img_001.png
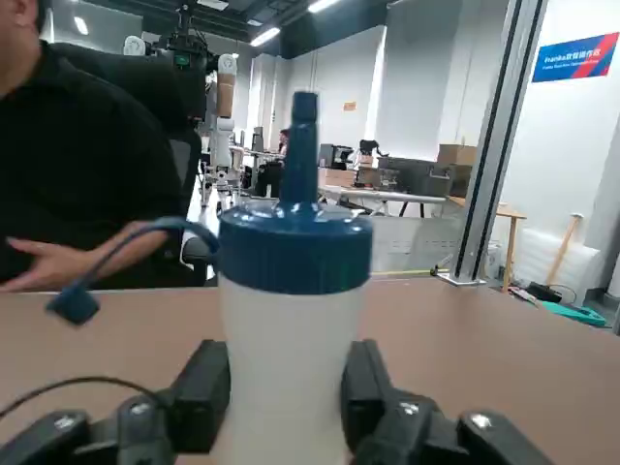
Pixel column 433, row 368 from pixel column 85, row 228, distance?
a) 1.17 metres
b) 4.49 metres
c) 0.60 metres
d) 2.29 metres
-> c
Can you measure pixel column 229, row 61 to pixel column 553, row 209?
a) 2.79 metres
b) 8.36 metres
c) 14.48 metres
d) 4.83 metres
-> a
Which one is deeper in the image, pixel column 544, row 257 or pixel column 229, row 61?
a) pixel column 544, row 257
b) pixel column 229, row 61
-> a
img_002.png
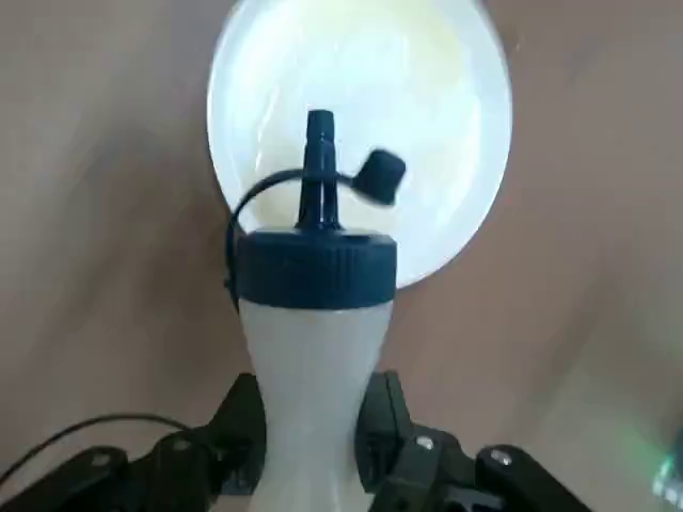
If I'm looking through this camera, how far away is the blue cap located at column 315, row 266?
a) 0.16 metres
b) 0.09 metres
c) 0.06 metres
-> b
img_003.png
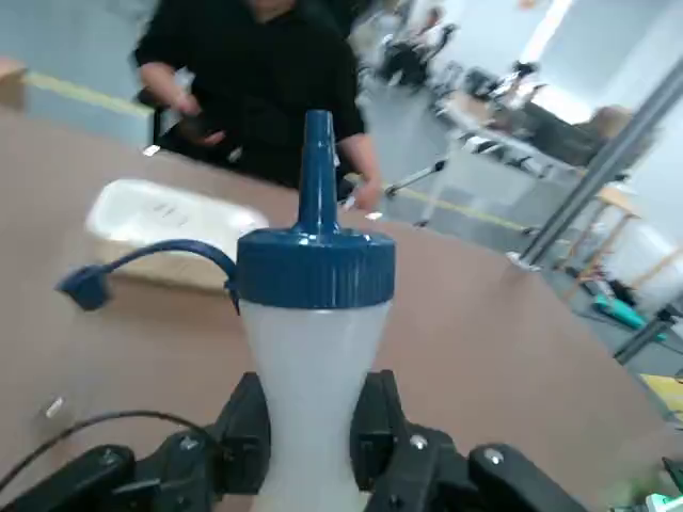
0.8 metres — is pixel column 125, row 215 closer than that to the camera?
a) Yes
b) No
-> a
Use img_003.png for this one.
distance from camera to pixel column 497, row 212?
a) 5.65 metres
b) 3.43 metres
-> b
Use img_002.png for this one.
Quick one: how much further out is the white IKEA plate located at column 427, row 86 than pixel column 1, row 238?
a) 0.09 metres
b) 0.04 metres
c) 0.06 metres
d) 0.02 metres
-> c
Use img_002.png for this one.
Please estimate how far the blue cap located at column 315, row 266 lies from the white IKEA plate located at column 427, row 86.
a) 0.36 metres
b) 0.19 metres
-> b
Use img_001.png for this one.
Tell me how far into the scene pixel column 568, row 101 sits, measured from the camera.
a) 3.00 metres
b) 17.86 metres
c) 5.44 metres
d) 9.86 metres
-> a
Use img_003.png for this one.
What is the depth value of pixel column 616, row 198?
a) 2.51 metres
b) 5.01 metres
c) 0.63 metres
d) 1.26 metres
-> a
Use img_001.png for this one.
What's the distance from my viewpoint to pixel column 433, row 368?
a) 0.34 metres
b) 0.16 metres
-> a
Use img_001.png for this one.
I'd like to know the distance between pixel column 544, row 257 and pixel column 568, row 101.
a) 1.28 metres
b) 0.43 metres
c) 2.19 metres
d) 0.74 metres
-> a
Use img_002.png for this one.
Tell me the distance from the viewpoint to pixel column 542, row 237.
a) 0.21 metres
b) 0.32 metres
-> b
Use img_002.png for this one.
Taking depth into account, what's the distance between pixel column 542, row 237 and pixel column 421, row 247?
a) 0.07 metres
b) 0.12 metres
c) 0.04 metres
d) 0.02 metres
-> b
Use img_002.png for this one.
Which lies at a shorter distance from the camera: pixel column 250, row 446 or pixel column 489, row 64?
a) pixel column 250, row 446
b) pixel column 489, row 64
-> a
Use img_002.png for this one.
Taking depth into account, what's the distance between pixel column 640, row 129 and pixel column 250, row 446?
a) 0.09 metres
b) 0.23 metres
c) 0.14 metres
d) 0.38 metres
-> d
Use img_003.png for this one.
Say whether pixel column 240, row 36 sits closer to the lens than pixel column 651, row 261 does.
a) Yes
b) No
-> a
